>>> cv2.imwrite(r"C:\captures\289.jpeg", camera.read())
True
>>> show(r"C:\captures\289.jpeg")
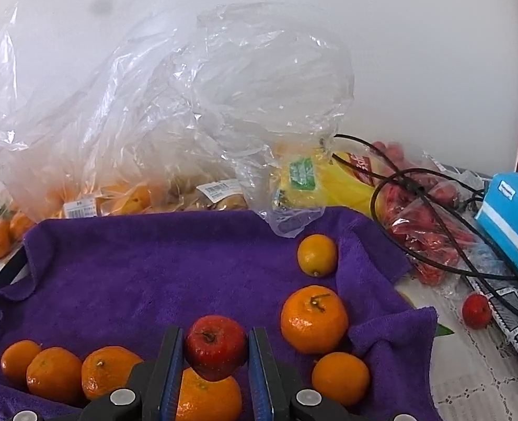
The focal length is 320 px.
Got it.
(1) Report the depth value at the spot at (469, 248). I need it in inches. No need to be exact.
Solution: about 9 inches
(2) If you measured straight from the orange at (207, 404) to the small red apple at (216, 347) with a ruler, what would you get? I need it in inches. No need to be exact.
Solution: about 3 inches
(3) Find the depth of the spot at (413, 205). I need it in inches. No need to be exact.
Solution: about 11 inches
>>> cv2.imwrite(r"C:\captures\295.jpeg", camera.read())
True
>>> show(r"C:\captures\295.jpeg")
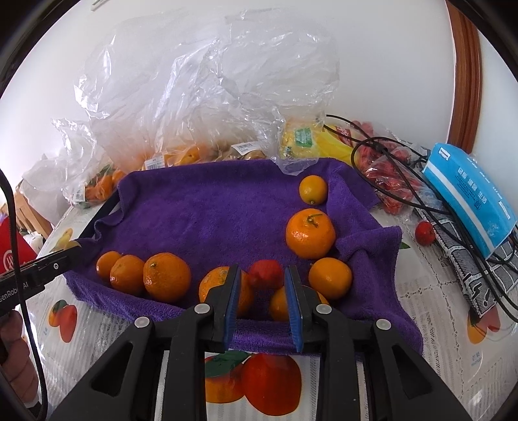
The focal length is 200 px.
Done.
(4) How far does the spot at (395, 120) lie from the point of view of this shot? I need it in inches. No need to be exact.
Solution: about 12 inches
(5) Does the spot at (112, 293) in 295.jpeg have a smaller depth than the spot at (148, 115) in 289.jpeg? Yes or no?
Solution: yes
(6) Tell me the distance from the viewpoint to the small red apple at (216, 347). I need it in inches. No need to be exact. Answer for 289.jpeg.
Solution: about 4 inches
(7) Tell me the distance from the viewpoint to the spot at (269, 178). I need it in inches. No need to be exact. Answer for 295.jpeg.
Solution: about 10 inches
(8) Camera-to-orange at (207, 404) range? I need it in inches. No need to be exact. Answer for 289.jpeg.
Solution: about 6 inches
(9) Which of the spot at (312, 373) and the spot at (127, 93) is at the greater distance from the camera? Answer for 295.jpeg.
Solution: the spot at (127, 93)
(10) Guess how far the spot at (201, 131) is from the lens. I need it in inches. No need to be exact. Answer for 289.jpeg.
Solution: about 10 inches
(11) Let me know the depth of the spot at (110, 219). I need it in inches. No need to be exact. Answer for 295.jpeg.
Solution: about 9 inches
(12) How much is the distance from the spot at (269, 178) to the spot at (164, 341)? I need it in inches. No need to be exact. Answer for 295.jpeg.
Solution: about 9 inches
